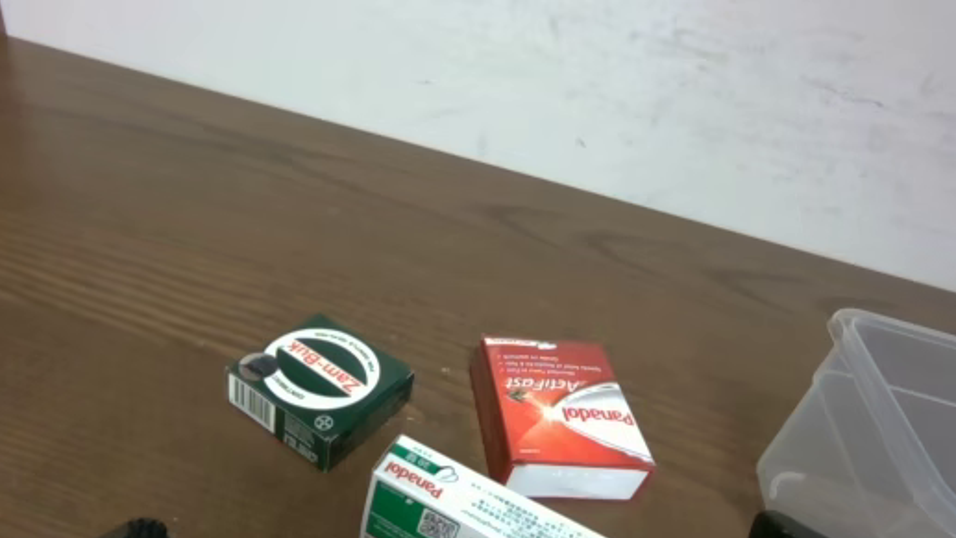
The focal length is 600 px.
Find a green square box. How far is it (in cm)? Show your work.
Pixel: (318, 387)
Edges: (269, 346), (376, 428)
Size in pixels = sqrt((376 - 269)^2 + (428 - 346)^2) = 135 px
Actual size ≈ 6.5 cm
Depth = focal length * actual size / size in pixels = 600 * 6.5 / 135 = 28.9 cm
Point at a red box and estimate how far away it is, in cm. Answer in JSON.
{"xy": [561, 433], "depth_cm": 28.2}
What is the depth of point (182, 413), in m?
0.285
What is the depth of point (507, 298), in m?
0.414
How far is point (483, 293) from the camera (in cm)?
41.5
